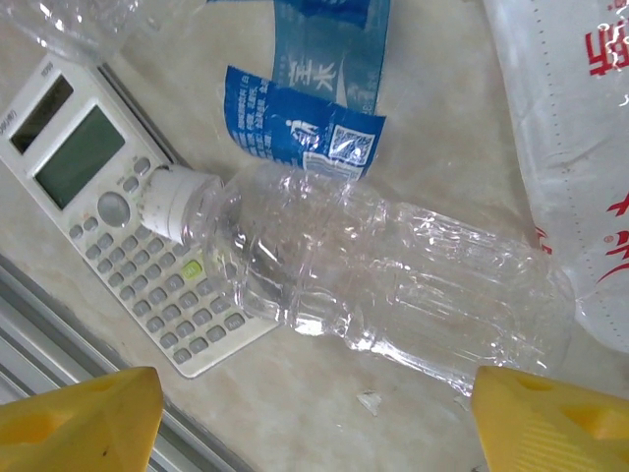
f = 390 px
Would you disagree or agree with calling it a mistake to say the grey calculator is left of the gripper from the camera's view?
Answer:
Disagree
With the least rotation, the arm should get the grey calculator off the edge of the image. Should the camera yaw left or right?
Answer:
Right
